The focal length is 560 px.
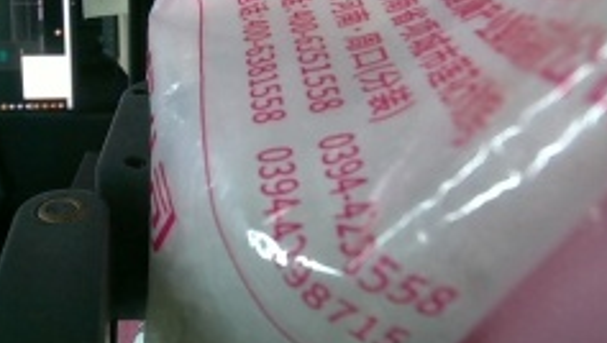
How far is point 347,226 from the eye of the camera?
6.9 cm

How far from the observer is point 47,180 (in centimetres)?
206.2

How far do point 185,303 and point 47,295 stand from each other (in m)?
0.020

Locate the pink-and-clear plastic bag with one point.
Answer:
[441, 136]

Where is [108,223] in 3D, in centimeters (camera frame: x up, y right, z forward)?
(-0.8, -2.8, 7.9)

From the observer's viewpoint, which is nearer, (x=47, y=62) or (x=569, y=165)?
(x=569, y=165)

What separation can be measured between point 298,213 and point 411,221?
14 mm

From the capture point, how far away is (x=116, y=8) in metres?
1.370

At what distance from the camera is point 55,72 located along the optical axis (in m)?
1.774

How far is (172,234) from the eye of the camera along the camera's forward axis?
0.079m

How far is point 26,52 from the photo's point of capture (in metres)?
1.734

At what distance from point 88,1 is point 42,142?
814 millimetres

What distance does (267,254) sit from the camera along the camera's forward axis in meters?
0.070

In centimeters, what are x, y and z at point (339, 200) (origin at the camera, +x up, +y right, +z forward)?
(-0.4, 0.4, 7.0)

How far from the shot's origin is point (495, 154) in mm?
65
